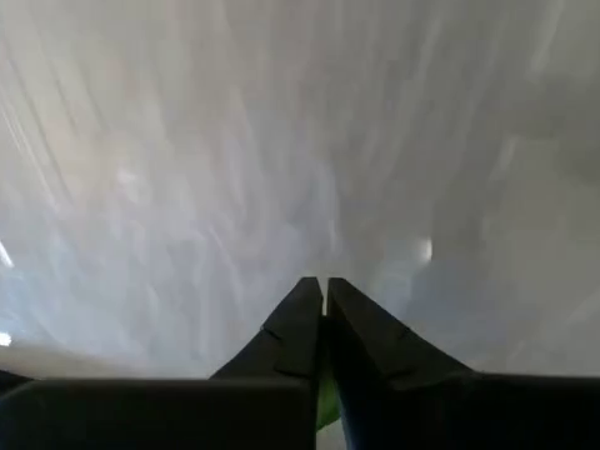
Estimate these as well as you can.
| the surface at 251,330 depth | 5.8 in |
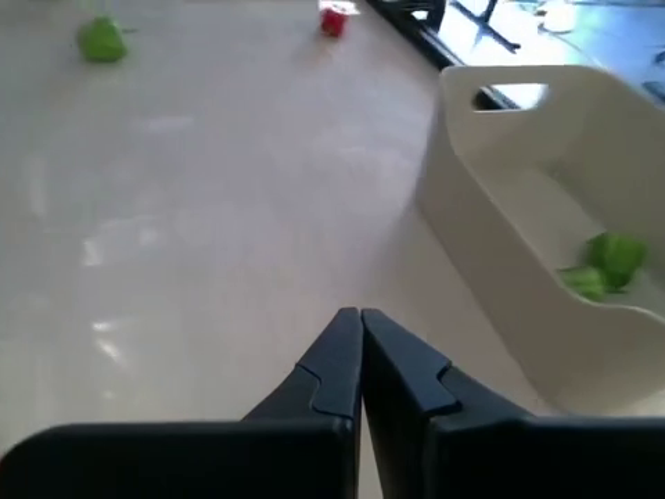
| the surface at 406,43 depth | 18.9 in |
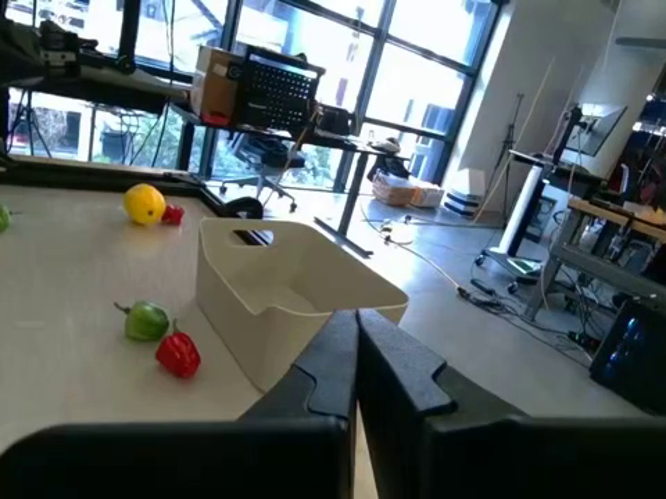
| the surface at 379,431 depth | 3.2 in |
